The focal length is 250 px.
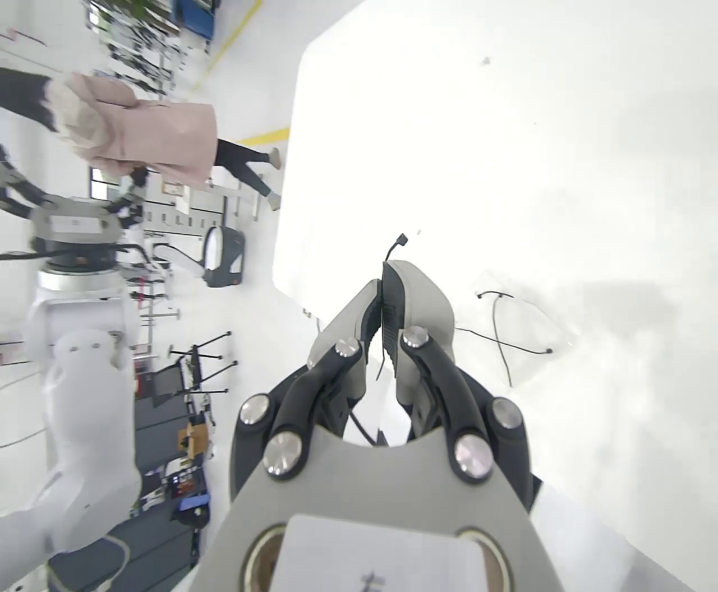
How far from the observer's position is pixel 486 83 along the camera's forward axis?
0.28 meters

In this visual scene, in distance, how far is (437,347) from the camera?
86 mm

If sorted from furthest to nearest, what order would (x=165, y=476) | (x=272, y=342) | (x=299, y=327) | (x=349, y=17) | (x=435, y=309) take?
(x=165, y=476) > (x=272, y=342) > (x=299, y=327) > (x=349, y=17) > (x=435, y=309)

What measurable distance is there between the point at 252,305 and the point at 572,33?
3020 mm

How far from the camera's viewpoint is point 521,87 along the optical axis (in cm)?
25.7

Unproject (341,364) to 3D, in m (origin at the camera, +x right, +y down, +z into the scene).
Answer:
(-0.013, 0.029, 0.082)

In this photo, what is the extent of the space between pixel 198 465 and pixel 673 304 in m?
5.89

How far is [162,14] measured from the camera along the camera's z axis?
354.3cm

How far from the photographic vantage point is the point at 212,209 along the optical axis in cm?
317.7

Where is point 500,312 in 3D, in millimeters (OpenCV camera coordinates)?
(130, 39, 270)

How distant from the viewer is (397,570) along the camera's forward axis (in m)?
0.04

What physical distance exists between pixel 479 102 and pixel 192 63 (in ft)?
20.62

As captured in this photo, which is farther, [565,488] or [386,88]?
[386,88]

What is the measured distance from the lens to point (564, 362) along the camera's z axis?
0.753 ft

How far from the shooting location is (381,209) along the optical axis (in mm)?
402

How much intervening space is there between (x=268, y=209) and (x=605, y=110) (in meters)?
2.59

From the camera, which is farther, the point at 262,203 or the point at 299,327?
the point at 262,203

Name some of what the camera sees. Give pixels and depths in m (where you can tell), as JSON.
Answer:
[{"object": "ties", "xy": [498, 342]}, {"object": "counter", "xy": [504, 139], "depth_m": 0.269}]
